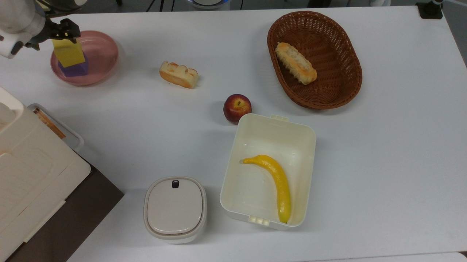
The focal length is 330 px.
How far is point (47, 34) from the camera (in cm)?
71.5
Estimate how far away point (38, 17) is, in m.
0.648
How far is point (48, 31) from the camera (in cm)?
71.3
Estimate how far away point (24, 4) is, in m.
0.597
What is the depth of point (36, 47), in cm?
81.8
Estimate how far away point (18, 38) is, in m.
0.638
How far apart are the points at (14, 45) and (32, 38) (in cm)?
6.1
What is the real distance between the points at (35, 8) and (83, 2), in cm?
11.0
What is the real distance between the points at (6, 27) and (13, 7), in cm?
6.2
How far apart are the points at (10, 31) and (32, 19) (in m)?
0.047
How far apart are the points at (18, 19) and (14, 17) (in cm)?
1.9
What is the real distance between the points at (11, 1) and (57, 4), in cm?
6.9
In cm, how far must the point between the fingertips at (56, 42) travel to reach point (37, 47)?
4.6
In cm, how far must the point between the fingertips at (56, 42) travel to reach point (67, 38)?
6.8
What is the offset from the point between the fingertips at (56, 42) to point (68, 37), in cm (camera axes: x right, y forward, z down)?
5.4, -4.7, -0.1
